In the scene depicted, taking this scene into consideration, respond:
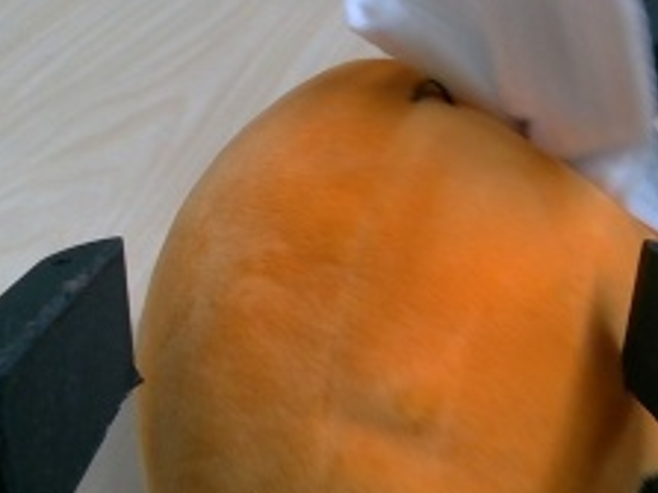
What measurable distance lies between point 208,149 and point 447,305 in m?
0.180

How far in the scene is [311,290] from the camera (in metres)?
0.102

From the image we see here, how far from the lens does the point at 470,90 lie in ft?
0.382

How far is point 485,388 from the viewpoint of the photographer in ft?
0.325

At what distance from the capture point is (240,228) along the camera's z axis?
10.6 cm

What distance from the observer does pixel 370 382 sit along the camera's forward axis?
96 millimetres

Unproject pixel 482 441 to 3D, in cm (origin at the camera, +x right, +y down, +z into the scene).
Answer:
(2.3, 2.9, 9.7)

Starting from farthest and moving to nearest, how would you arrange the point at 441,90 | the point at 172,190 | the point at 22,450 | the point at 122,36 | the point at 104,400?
1. the point at 122,36
2. the point at 172,190
3. the point at 441,90
4. the point at 104,400
5. the point at 22,450

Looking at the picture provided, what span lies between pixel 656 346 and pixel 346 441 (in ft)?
0.150

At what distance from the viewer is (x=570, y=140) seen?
4.51 inches

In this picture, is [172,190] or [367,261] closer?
[367,261]

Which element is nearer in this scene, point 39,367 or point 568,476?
point 39,367

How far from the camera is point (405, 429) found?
3.76 inches

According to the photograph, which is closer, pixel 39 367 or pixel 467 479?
pixel 39 367

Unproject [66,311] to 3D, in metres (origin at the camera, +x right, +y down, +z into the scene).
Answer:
(-0.031, 0.008, 0.075)

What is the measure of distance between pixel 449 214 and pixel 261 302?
34mm

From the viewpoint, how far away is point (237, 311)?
100mm

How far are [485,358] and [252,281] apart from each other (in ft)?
0.127

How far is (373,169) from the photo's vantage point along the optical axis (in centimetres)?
10.7

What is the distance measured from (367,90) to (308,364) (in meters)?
0.047

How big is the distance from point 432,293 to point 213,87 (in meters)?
0.219

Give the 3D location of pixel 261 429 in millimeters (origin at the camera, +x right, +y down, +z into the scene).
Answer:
(-11, 28, 99)

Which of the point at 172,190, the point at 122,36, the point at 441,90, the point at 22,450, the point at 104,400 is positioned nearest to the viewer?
the point at 22,450
